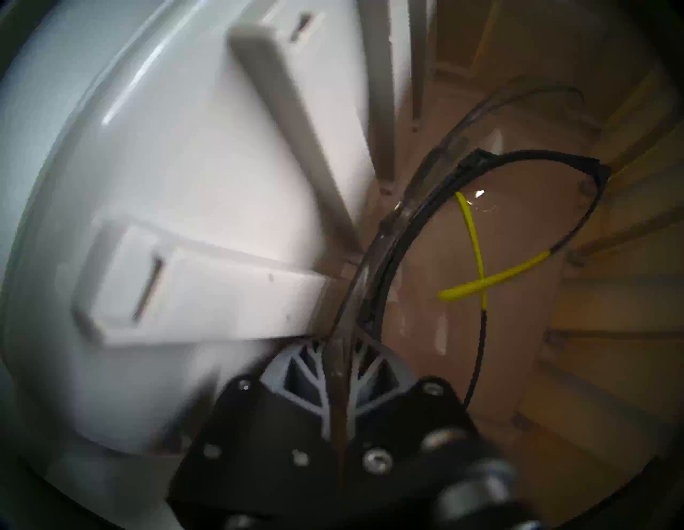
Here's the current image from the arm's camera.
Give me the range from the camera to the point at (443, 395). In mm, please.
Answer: 72
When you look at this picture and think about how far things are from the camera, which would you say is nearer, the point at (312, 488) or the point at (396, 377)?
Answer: point at (312, 488)
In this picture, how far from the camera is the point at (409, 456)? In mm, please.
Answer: 52
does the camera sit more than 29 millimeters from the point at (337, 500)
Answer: Yes
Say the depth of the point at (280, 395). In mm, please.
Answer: 74
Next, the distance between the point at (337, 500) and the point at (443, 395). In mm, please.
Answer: 43
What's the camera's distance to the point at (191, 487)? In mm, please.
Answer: 43
